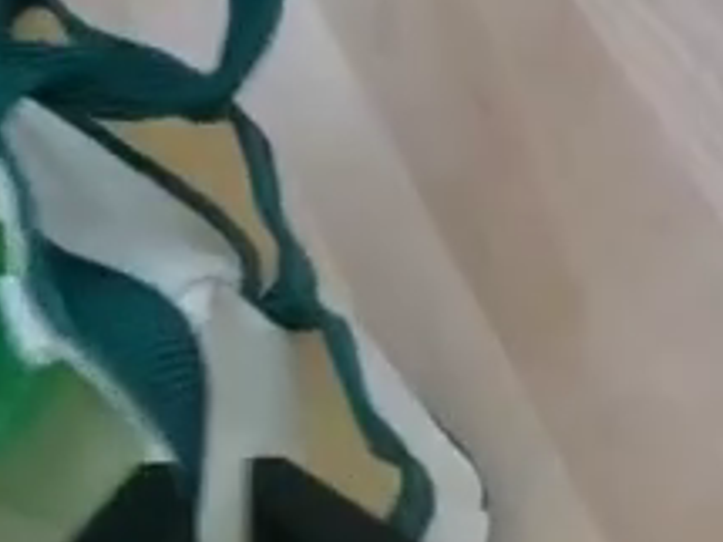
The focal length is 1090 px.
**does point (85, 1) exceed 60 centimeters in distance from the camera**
No.

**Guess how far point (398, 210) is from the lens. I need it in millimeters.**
260 millimeters or so.

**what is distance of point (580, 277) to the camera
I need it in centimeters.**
Its depth is about 24.2 centimeters.

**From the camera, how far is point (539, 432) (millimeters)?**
237 millimeters.

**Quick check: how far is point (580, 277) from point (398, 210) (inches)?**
Roughly 1.7 inches in a straight line.

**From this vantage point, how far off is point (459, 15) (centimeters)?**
Close to 26.8 centimeters.

